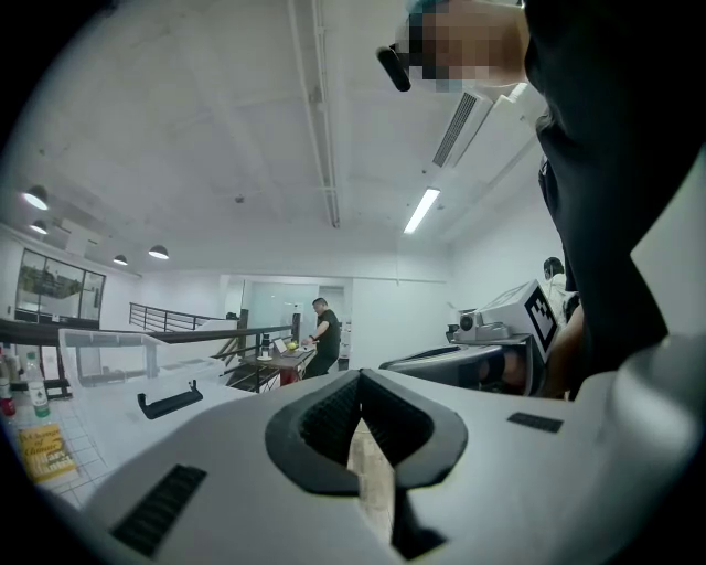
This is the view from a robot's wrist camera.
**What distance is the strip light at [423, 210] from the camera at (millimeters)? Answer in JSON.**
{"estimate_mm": 2384}

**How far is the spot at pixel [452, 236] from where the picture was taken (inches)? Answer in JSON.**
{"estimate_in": 149.7}

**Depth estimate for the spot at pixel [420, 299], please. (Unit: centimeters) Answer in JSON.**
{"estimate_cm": 385.8}

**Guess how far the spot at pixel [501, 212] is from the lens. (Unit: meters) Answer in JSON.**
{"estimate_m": 2.330}

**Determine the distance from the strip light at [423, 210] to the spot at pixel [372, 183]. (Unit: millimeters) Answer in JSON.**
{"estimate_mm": 1038}

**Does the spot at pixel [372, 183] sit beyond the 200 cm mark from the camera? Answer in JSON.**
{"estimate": true}

